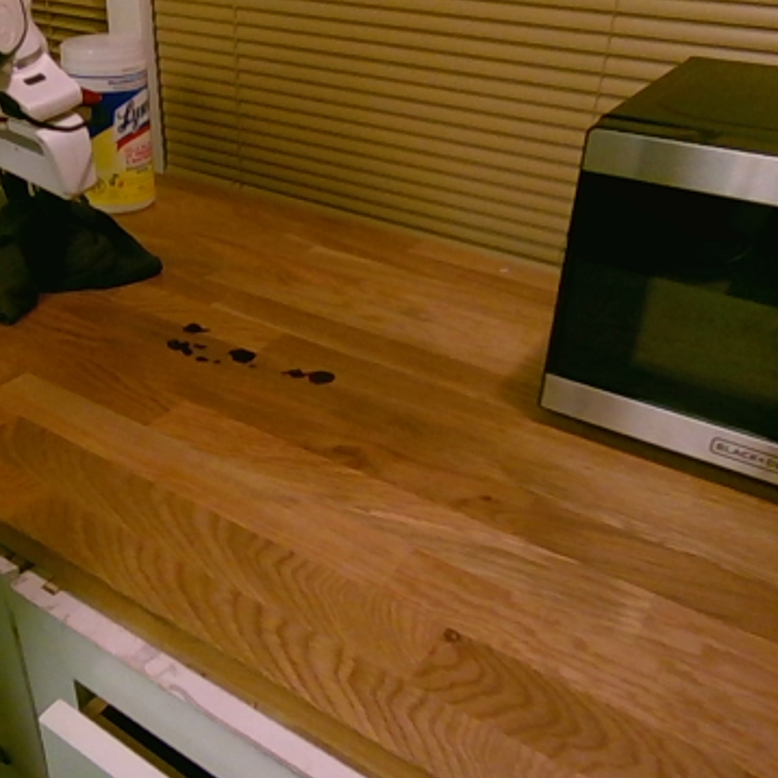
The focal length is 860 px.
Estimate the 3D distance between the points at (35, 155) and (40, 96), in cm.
6.5
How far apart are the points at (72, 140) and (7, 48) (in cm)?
10.9
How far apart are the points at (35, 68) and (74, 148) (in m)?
0.082
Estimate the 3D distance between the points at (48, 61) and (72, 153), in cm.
9.2
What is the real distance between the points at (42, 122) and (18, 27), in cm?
8.7
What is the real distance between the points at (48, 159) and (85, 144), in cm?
3.8
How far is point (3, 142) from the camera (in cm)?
86.0
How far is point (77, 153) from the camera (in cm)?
81.2
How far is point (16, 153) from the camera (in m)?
0.853
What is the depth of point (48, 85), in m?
0.792
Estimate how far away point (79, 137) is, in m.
0.810
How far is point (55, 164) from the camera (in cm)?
80.3
